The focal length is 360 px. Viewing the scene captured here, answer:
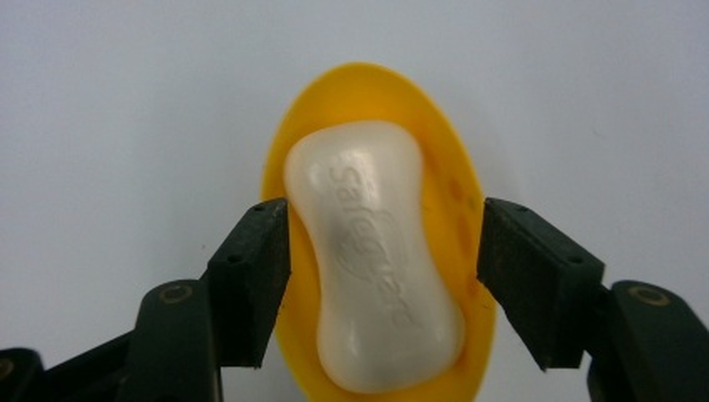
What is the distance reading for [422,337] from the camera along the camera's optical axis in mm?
123

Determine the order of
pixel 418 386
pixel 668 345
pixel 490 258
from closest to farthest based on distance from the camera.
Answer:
pixel 668 345 < pixel 490 258 < pixel 418 386

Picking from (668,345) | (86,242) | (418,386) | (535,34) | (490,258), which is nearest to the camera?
(668,345)

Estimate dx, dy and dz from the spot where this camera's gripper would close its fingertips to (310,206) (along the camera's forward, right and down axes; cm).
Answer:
(0.1, -2.2, -0.5)

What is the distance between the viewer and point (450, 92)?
18.6 centimetres

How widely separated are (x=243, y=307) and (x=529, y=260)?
6.0 centimetres

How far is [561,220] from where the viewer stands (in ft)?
0.577

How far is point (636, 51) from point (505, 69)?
7.1cm

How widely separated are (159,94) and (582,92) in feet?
0.710

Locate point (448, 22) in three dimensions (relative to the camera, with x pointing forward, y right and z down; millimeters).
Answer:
(193, 51, -95)

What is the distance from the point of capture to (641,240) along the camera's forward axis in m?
0.174

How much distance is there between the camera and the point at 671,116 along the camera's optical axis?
0.604ft

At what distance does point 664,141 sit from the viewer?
0.182 m

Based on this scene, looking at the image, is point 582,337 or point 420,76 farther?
point 420,76

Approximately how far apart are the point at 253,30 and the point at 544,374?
0.722 ft

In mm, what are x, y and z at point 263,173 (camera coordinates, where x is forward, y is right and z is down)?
(177, -44, -13)

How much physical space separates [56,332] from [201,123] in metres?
0.116

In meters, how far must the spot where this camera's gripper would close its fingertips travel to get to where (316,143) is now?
0.042

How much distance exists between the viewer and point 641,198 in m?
0.177

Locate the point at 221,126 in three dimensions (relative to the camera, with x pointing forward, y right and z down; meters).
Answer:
(0.180, -0.066, -0.037)

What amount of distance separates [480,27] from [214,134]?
14.9 cm

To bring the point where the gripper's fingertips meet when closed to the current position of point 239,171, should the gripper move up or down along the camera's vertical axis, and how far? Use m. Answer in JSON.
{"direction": "up", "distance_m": 0.021}

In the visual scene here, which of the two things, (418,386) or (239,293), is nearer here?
(239,293)

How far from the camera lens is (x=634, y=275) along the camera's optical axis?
0.172 metres

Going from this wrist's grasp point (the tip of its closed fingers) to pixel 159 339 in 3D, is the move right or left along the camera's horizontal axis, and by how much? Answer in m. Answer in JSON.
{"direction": "left", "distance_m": 0.039}

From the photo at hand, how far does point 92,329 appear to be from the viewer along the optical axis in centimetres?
16.5

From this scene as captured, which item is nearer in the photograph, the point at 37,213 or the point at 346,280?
the point at 346,280
